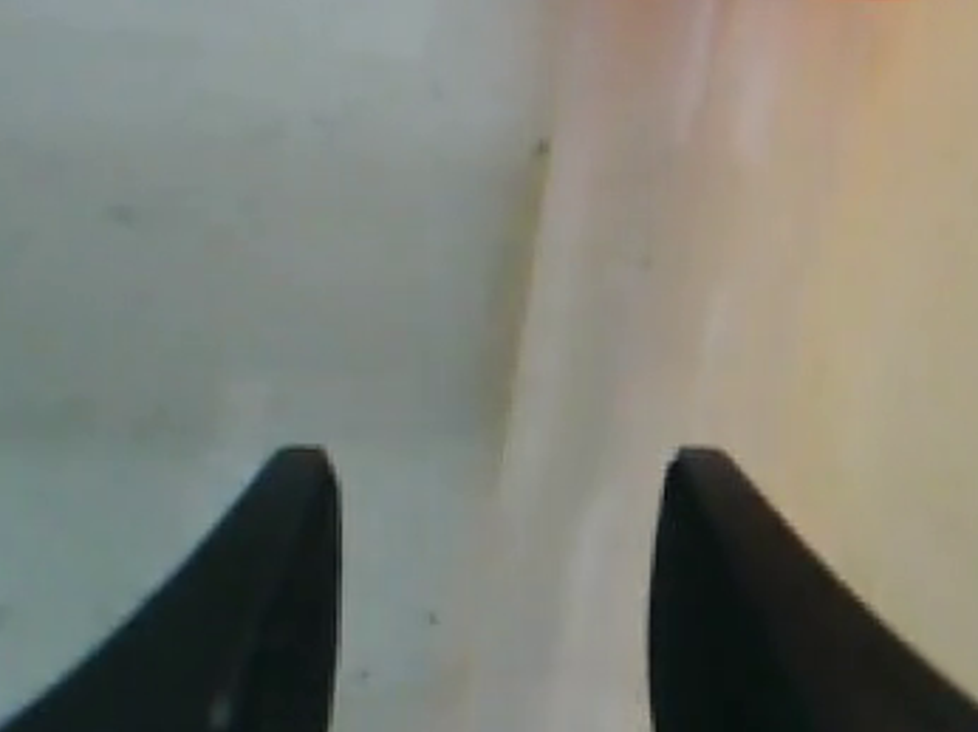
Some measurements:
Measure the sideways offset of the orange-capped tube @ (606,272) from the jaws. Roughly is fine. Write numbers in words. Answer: right one centimetre
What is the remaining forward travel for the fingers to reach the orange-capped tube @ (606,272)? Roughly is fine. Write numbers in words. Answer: four centimetres
